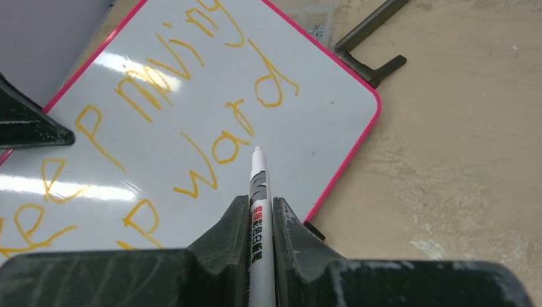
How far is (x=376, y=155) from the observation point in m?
0.409

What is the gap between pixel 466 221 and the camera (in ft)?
1.135

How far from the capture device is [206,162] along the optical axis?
365mm

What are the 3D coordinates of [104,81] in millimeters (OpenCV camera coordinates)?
(-179, -77, 341)

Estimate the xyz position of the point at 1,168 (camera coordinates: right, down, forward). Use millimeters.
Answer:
(-266, 14, 312)

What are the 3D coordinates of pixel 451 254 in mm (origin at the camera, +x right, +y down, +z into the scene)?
(188, 105, 338)

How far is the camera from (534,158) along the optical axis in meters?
0.350

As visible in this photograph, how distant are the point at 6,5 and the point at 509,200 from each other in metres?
0.919

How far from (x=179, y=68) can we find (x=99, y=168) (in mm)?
139

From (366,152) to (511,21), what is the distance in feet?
0.853

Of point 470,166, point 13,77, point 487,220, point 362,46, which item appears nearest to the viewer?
point 487,220

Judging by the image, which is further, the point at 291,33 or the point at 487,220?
the point at 291,33

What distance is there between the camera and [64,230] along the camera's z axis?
0.322 m

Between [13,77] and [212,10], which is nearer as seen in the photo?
[212,10]

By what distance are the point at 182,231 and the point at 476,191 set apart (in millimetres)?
323

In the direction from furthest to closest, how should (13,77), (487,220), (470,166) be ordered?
(13,77) > (470,166) > (487,220)

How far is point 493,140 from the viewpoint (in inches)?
14.59

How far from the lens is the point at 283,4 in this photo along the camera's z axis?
0.577 metres

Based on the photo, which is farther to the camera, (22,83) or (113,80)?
(22,83)

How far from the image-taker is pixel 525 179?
0.345 m

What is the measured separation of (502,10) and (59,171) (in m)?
0.582

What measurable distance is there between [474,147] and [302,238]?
36.2cm

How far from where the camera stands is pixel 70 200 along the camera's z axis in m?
0.327
